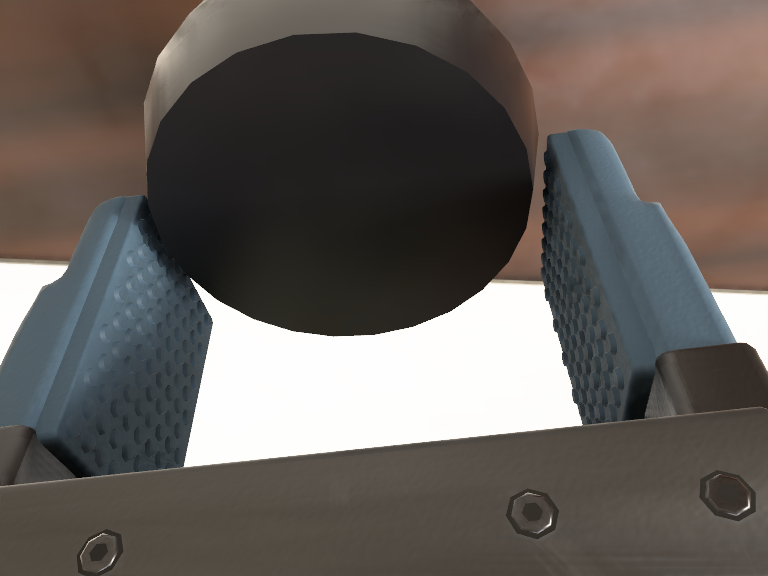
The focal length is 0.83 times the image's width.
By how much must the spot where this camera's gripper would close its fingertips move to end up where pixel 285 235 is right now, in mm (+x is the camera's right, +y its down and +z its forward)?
(-12, 1, -16)

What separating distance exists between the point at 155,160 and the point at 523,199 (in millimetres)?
61

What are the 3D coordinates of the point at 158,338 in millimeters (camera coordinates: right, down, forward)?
(-42, 9, 119)

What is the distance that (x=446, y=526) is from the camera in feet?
0.201

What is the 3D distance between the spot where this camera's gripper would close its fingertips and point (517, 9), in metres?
0.069

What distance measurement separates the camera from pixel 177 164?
0.103 m

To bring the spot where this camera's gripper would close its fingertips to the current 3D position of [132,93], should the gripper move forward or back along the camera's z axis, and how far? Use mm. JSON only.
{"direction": "forward", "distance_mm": 32}

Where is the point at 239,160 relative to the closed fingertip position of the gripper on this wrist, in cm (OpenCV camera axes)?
(-1.8, -1.1, -2.8)

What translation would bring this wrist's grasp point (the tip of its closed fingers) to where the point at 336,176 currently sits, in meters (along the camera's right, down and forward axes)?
(-0.003, -0.008, -0.025)

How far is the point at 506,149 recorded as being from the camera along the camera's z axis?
103 millimetres

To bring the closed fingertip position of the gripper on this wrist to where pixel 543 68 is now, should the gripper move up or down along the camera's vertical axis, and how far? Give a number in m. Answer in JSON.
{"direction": "up", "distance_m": 0.045}

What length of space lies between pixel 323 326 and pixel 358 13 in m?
0.064

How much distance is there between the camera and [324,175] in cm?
10.6

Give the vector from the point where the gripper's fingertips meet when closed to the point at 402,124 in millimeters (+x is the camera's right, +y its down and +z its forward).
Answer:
(8, -15, -32)

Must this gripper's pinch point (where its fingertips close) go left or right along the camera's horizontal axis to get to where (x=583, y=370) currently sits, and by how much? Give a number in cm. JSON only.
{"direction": "right", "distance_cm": 3.9}

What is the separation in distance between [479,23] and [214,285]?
0.067 m

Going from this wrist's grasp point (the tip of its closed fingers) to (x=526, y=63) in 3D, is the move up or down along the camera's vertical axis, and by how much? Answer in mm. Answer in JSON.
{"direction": "up", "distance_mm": 46}

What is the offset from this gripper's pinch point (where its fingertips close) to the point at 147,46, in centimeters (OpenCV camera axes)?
(-5.2, -4.8, 2.3)

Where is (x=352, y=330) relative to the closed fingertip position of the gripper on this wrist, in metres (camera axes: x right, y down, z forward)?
(-0.001, 0.019, 0.004)

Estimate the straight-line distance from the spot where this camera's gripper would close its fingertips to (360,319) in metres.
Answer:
0.017
